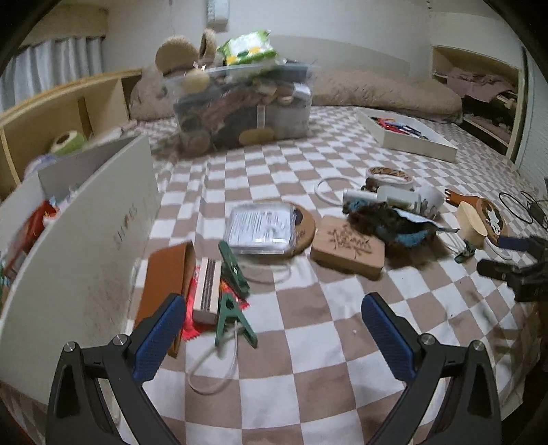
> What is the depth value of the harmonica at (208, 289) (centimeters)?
approx. 15.6 centimeters
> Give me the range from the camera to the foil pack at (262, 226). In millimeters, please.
approx. 225 millimeters
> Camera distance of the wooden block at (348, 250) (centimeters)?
approx. 19.4 centimeters
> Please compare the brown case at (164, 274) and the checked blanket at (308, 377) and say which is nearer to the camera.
the checked blanket
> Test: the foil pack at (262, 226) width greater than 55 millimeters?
yes
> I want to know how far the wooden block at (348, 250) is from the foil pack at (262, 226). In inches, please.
approx. 3.6 inches
